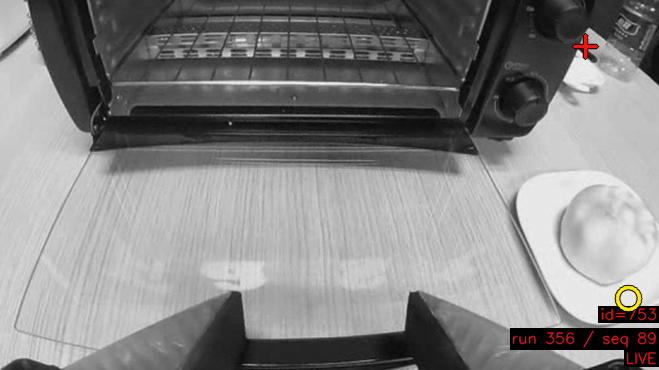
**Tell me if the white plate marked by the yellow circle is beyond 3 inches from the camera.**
yes

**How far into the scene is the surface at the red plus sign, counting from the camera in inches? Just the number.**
17.5

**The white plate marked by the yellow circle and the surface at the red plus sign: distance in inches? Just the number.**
17.8

